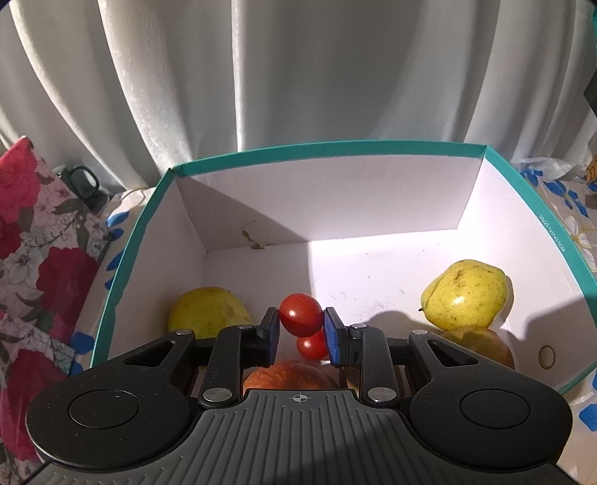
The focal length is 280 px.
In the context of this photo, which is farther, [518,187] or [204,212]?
[204,212]

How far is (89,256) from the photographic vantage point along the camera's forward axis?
0.271 metres

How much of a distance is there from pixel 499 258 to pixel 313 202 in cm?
18.4

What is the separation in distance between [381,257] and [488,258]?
0.363 feet

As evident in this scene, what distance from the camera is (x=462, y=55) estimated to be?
25.3 centimetres

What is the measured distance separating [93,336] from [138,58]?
303 millimetres

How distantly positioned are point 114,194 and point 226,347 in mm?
440

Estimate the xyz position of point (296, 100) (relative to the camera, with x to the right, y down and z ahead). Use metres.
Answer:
(-0.003, -0.174, 0.303)

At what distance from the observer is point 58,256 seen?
22.6 cm

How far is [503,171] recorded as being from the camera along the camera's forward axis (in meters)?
0.185

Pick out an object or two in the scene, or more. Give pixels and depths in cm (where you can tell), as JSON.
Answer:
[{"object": "red apple", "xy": [288, 376], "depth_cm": 14.6}, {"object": "small red tomato", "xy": [301, 313], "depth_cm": 13.4}, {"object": "teal box", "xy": [328, 151], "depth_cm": 20.8}, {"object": "flowered red cushion", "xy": [34, 238]}, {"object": "red-yellow apple", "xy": [480, 344], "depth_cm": 13.7}, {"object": "yellow pear", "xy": [466, 292], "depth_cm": 17.2}]

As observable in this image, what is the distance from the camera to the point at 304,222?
0.263m

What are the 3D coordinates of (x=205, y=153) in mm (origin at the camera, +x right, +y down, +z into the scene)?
(-121, -122, 337)

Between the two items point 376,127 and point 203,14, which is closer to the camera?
point 203,14

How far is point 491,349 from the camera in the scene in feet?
0.426

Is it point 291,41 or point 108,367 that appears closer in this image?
point 108,367

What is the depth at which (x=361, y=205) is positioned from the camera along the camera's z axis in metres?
0.249

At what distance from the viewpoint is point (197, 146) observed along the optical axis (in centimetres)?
32.6
